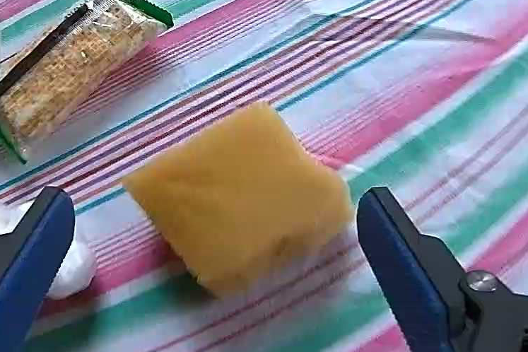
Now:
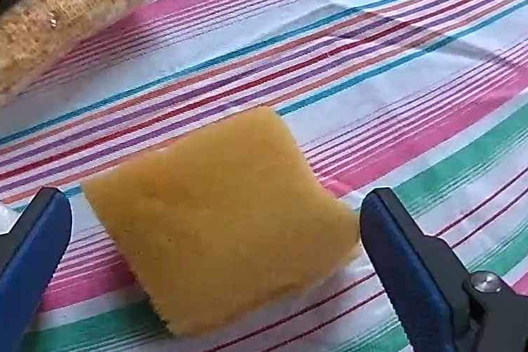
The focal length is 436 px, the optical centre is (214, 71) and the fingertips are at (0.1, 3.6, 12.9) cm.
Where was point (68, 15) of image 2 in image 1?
[96, 52]
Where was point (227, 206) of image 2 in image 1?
[237, 184]
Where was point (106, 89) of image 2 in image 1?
[134, 108]
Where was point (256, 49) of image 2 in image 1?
[254, 60]
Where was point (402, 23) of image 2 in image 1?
[377, 20]
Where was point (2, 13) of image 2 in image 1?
[41, 58]
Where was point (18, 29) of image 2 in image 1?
[56, 68]
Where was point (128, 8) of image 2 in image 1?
[144, 41]
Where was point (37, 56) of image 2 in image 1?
[74, 88]
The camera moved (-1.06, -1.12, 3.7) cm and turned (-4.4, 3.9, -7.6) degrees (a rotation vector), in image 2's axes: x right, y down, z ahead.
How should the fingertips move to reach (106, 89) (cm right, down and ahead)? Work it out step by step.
In image 1: (134, 108)
Lens distortion: small
Without the rotation = (134, 108) rotated by (4.4, -3.9, 7.6) degrees = (101, 62)
Disparity in y = 62 − 89 = -27 px
Pixels from centre = 62 − 71 = -9 px
Depth = (focal length × move down − pixels from centre × move ahead) ÷ disparity = (436 × (-1.12) − (-9) × 3.7) ÷ (-27) = (-488.32 − (-33.3)) ÷ (-27) = -455.02 ÷ (-27) = 16.9 cm
Right of the camera = (x − centre x) × depth ÷ focal length = (106 − 214) × 16.9 ÷ 436 = -4.2 cm
Down from the camera = (y − centre y) × depth ÷ focal length = (89 − 71) × 16.9 ÷ 436 = 0.7 cm
From the fingertips = (right, down, depth) − fingertips = (-4.2, 0.7, 16.9) − (0.1, 3.6, 12.9) = (-4.3, -2.9, 4.0) cm
Would closing now pinch that exact spot? no
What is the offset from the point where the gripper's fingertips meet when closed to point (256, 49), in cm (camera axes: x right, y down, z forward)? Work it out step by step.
In image 1: (254, 60)
Lens distortion: small
Without the rotation = (254, 60) rotated by (4.4, -3.9, 7.6) degrees = (228, 30)
Disparity in x = 228 − 256 = -28 px
Pixels from centre = 228 − 214 = 14 px
Depth = (focal length × move right − pixels from centre × move ahead) ÷ disparity = (436 × (-1.06) − 14 × 3.7) ÷ (-28) = (-462.16 − 51.8) ÷ (-28) = -513.96 ÷ (-28) = 18.4 cm
Right of the camera = (x − centre x) × depth ÷ focal length = (256 − 214) × 18.4 ÷ 436 = 1.8 cm
Down from the camera = (y − centre y) × depth ÷ focal length = (49 − 71) × 18.4 ÷ 436 = -0.9 cm
From the fingertips = (right, down, depth) − fingertips = (1.8, -0.9, 18.4) − (0.1, 3.6, 12.9) = (1.7, -4.5, 5.5) cm
Would closing now pinch that exact spot? no
